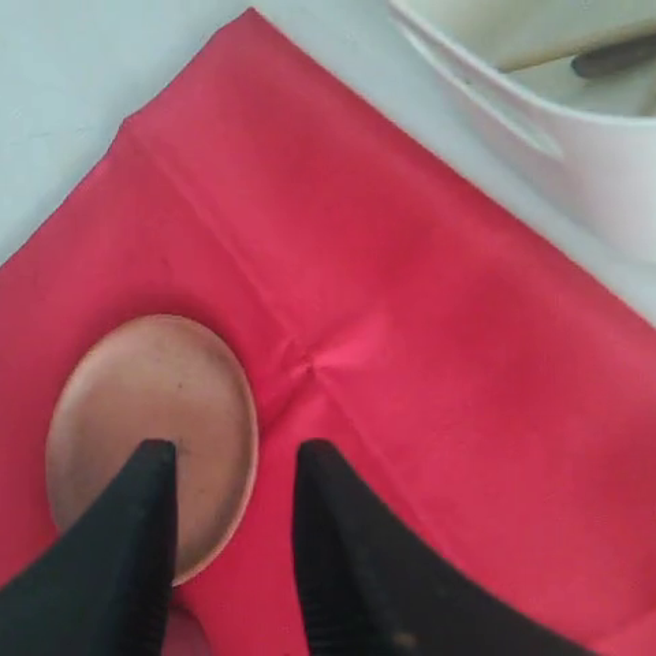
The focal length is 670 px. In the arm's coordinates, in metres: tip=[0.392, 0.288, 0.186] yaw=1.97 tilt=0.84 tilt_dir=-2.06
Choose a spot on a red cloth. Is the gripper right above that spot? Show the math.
Red cloth: at (414, 343)
Going straight down, the gripper lands at: (505, 487)
Offset right in the image ≈ -0.036 m
Offset up in the image ≈ 0.065 m
Image right, in the arm's axes = (cos(yaw), sin(yaw)) = (cos(1.97), sin(1.97)) = (-0.389, 0.921)
Image up, in the arm's axes = (-sin(yaw), cos(yaw)) = (-0.921, -0.389)
Move = offset right * image right + offset up * image up = -0.036 * (-0.389, 0.921) + 0.065 * (-0.921, -0.389) = (-0.046, -0.058) m
Goal = tip + move = (0.392, 0.288) + (-0.046, -0.058) = (0.346, 0.230) m
Length of the move = sqrt((-0.046)^2 + (-0.058)^2) = 0.074 m
Lined up (within 0.02 m)? 0.074 >= 0.02, so no
